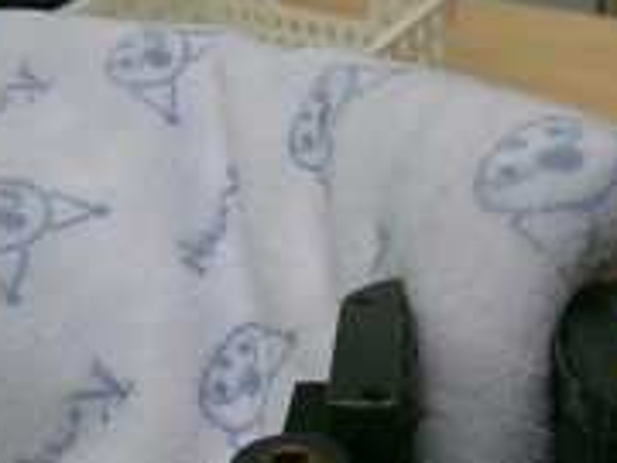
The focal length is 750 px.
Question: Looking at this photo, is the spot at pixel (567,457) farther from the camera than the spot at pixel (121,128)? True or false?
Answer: false

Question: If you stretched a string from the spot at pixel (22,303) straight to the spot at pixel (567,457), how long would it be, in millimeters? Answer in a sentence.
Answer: The spot at pixel (22,303) and the spot at pixel (567,457) sit about 94 mm from each other.

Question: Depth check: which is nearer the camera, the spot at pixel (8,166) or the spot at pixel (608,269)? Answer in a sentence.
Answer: Comparing how far the spot at pixel (8,166) and the spot at pixel (608,269) are from the camera, the nearer is the spot at pixel (608,269).

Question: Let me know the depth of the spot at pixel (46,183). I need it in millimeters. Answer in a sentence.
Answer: From the viewpoint of this photo, the spot at pixel (46,183) is 157 mm away.

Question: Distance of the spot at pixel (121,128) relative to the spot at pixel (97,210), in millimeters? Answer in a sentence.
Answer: The Euclidean distance from the spot at pixel (97,210) to the spot at pixel (121,128) measures 27 mm.

